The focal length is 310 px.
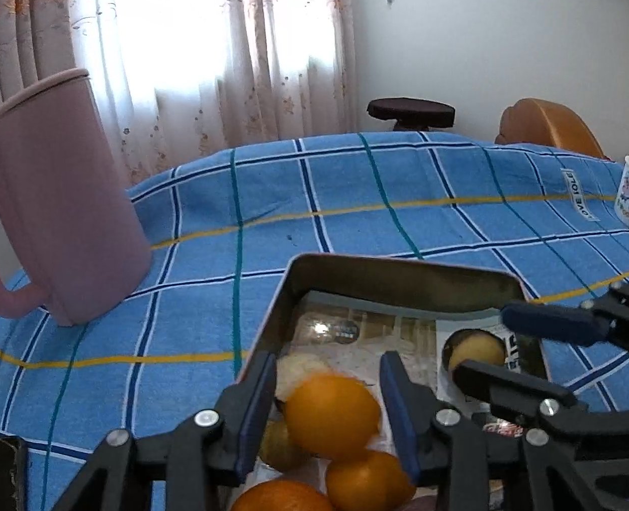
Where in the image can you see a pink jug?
[49, 200]

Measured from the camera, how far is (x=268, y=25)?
115.4 centimetres

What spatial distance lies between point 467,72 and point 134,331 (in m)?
2.565

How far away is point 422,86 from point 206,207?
7.772ft

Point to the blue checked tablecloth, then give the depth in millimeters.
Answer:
(336,200), 322 millimeters

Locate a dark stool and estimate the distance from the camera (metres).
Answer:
(411,112), 1.749 metres

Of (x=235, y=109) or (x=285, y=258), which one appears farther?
(x=235, y=109)

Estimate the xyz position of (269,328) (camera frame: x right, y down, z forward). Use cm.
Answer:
(-2.4, 3.8, 15.8)

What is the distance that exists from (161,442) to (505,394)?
4.61 inches

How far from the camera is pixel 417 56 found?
6.364 ft

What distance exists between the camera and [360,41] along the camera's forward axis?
2.015 metres

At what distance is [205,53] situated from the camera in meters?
0.950

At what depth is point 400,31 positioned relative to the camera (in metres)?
1.861

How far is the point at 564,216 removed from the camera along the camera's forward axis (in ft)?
0.992

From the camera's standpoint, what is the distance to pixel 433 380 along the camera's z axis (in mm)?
161

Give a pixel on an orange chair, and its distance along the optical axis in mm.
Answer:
[552,130], 957 mm

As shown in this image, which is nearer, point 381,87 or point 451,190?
point 451,190

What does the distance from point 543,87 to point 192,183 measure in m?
2.584

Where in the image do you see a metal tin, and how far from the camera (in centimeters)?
(401, 280), 19.2 centimeters

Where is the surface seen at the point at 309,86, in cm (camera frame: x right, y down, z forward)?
(-4.1, -108.5, 175.5)

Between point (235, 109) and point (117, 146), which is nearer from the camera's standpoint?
point (117, 146)

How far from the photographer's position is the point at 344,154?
0.336 meters
